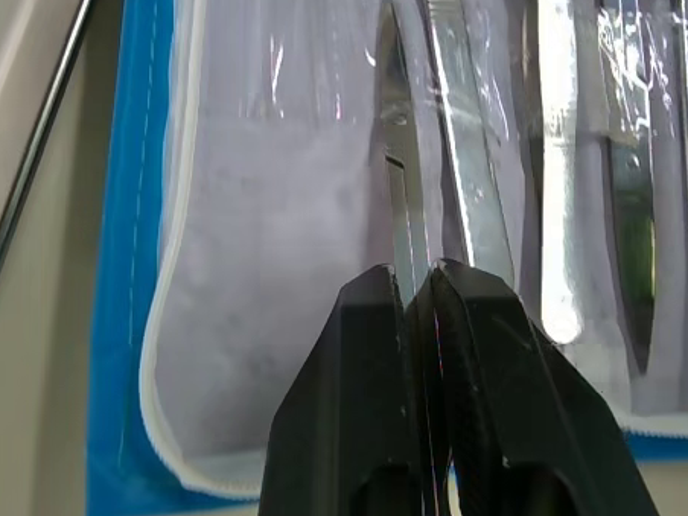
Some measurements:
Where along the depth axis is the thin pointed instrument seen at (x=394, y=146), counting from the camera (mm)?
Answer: roughly 124 mm
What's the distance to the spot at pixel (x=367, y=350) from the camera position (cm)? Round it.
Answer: roughly 7 cm
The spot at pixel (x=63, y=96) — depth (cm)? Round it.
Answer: roughly 13 cm
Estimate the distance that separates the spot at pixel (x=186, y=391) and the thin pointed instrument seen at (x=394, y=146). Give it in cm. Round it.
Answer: roughly 6 cm
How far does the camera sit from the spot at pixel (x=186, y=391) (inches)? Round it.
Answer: roughly 5 in
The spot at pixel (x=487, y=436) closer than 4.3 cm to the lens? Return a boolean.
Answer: false
